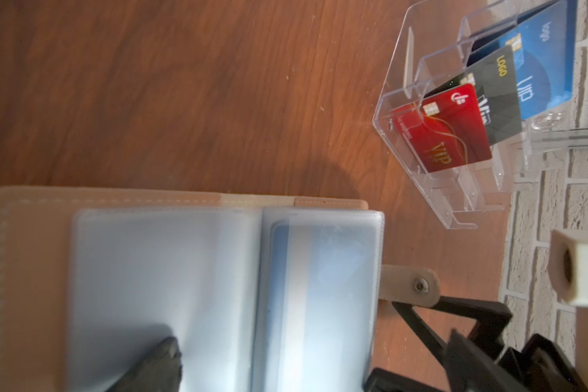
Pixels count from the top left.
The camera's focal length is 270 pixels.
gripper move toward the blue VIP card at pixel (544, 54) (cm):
right by 14.9, up by 8.3, forward by 13.1
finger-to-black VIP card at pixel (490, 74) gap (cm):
18.8
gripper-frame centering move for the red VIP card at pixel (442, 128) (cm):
right by 9.3, up by 3.8
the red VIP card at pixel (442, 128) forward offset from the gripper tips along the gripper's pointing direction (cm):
13.2
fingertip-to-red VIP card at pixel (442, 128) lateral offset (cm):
right by 9.3
